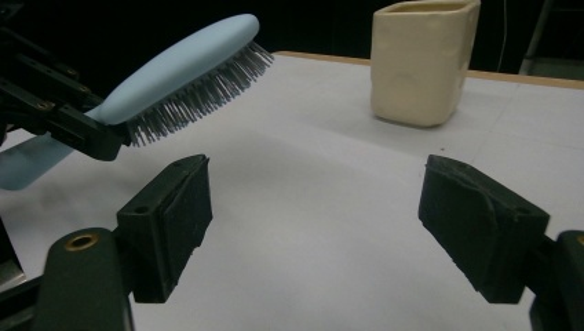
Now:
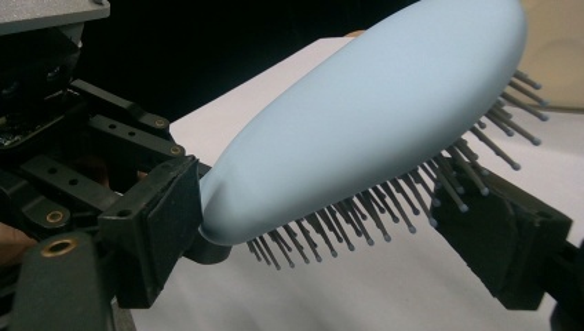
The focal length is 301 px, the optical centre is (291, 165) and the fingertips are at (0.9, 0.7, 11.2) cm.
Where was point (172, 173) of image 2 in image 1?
[85, 105]
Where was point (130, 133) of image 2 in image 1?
[47, 70]
